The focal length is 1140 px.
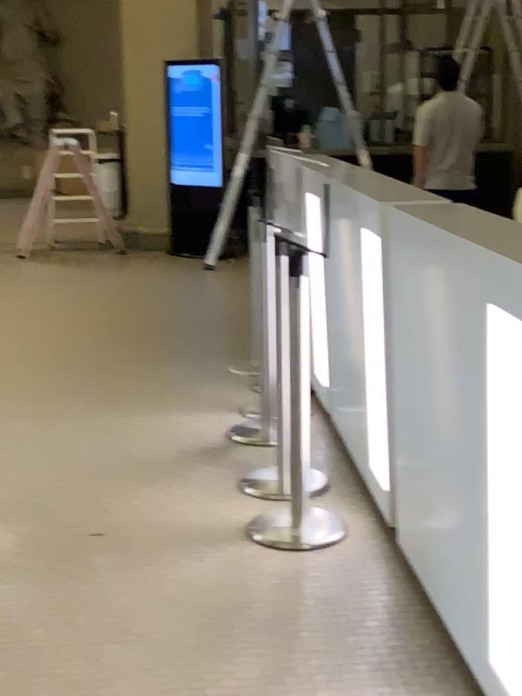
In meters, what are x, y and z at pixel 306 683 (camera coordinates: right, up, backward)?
(0.11, -0.86, -2.98)

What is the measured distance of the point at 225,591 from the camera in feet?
11.5

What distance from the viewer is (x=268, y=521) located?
4.05 m

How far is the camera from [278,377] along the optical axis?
4285 mm

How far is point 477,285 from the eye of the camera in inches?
99.8

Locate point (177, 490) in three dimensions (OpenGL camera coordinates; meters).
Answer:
(-0.32, -0.54, -4.36)

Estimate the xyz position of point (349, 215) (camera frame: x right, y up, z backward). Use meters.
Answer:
(0.31, 0.47, -4.05)

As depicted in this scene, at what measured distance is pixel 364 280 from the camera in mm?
3906

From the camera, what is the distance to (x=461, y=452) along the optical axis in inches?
111

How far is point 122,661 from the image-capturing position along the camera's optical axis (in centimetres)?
309

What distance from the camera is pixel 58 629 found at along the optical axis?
327 centimetres

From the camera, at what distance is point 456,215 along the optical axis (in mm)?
2882
